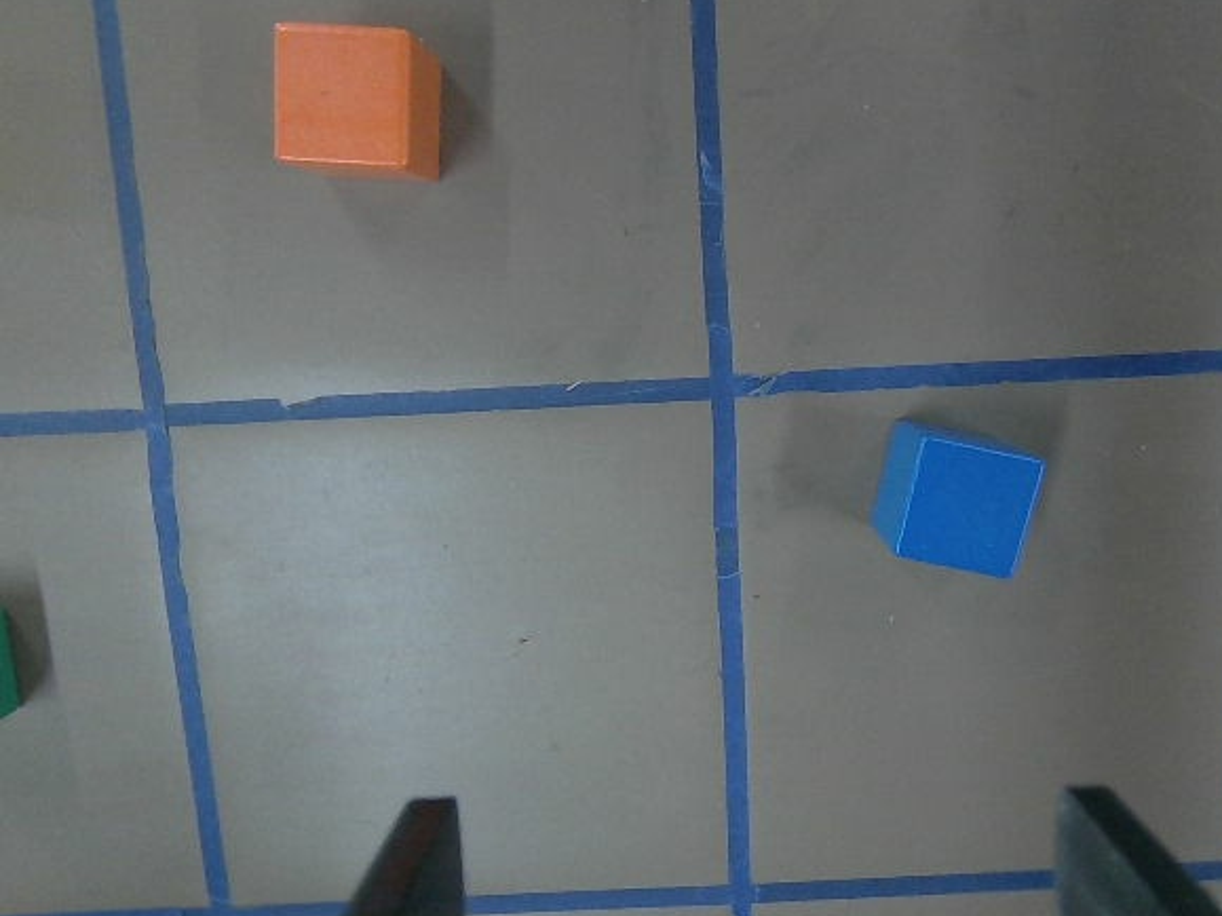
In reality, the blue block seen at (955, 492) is 6.2 centimeters wide.
